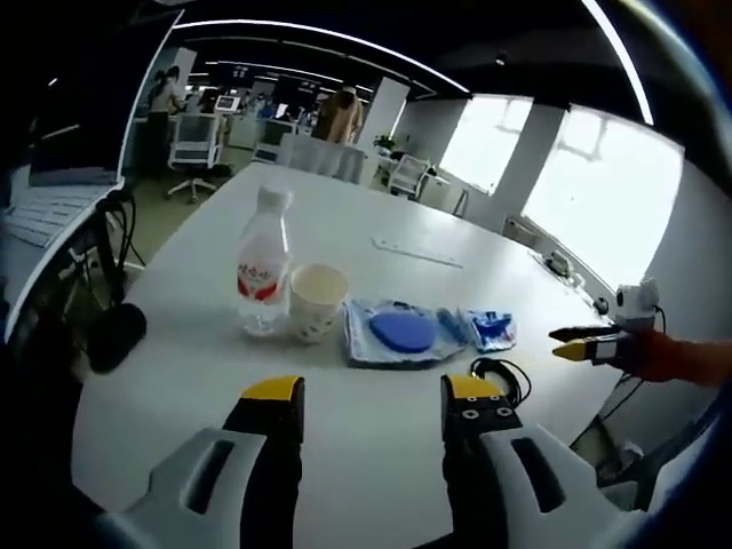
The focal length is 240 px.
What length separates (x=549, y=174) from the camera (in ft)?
7.166

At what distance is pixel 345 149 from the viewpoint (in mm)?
1063

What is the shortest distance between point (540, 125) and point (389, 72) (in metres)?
3.787

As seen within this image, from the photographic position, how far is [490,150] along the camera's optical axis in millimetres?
3153

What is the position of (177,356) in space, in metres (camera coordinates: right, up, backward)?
(-0.212, -0.090, -0.186)

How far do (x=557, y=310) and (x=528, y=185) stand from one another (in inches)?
97.91

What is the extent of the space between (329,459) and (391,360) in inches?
5.86

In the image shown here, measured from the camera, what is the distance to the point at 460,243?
87.1 centimetres

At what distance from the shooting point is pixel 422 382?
29.0 cm

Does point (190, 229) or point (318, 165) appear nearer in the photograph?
point (190, 229)

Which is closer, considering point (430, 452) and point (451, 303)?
point (430, 452)

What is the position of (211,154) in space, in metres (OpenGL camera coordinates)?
(-1.553, 1.130, -1.723)

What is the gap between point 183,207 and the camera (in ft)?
5.456

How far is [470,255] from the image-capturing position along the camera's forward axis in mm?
799

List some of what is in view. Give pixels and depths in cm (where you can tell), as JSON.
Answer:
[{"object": "water bottle", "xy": [264, 278]}, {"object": "blue disc", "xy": [399, 332], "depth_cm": 33.9}, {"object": "blue packet", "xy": [490, 328], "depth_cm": 41.8}, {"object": "paper cup", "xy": [316, 301]}, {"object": "white table", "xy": [378, 446], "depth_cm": 19.9}]

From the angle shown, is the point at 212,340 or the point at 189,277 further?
the point at 189,277

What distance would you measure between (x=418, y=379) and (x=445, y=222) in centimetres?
89.9

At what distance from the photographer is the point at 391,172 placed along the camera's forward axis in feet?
10.690
